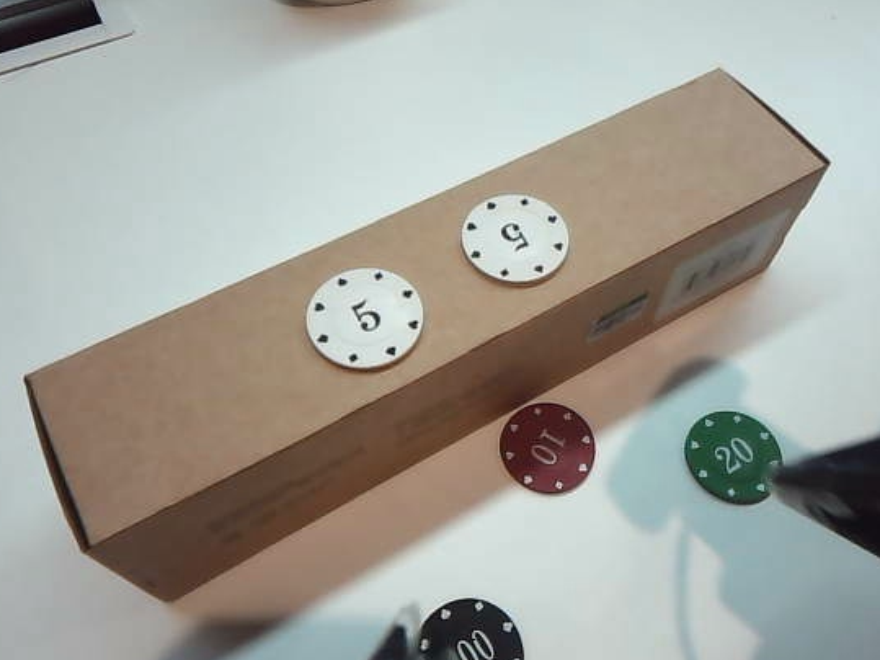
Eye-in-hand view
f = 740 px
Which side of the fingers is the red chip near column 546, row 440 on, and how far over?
1.3in right to line up with the red chip near column 546, row 440.

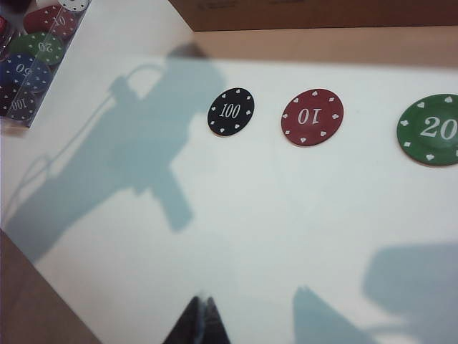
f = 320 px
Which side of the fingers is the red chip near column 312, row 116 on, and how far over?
2.2in right to line up with the red chip near column 312, row 116.

